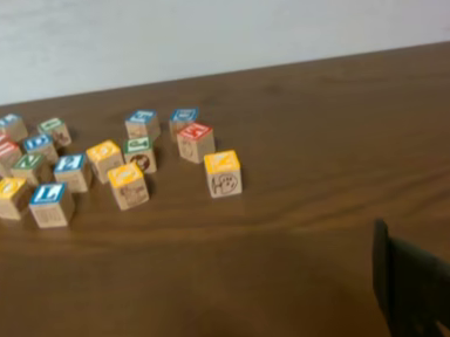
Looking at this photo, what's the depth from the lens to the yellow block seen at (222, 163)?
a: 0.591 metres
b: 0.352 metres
b
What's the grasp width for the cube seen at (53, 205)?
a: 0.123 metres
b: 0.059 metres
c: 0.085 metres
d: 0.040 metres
d
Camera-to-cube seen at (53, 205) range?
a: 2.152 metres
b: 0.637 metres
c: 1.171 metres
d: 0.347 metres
d
